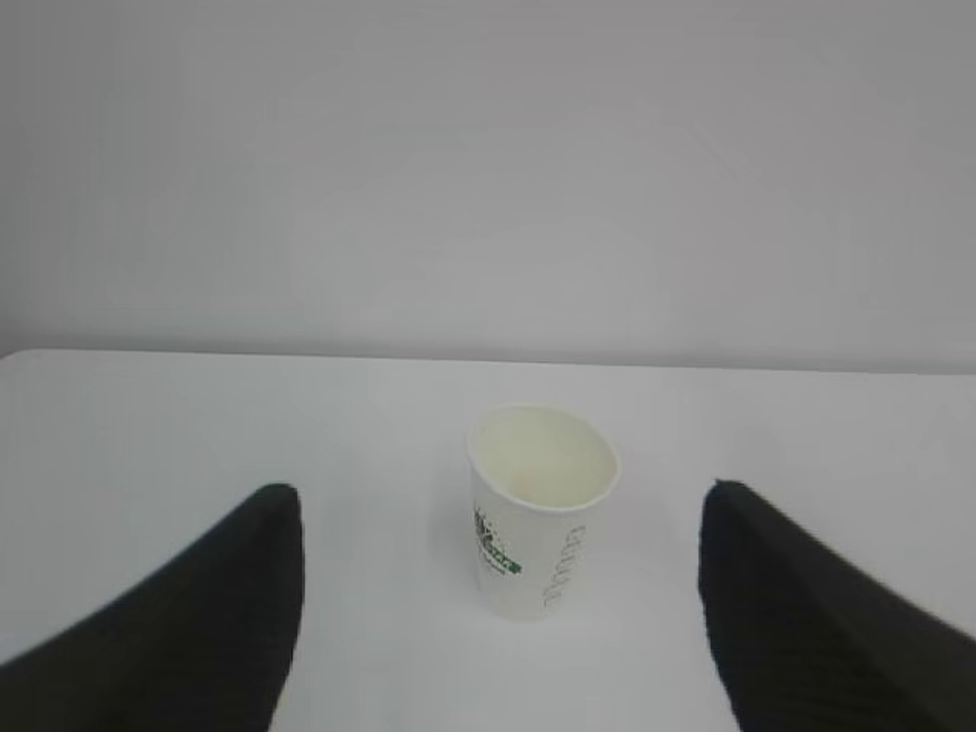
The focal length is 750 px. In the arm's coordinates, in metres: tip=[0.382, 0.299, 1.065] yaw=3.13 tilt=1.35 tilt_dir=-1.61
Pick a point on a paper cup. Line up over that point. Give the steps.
Paper cup: pixel (543, 468)
Going straight down, the gripper lands: below the image
Error right in the image: about 0.058 m
Error up in the image: about 0.274 m
Image right, in the arm's axes = (cos(yaw), sin(yaw)) = (cos(3.13), sin(3.13)) = (-1.000, 0.012)
Image up, in the arm's axes = (-sin(yaw), cos(yaw)) = (-0.012, -1.000)
Move = error right * image right + error up * image up = 0.058 * (-1.000, 0.012) + 0.274 * (-0.012, -1.000) = (-0.061, -0.273) m
New position = tip + move = (0.382, 0.299) + (-0.061, -0.273) = (0.321, 0.026) m
Distance to move = sqrt((-0.061)^2 + (-0.273)^2) = 0.280 m
Already lined up (within 0.02 m)? 0.280 >= 0.02, so no
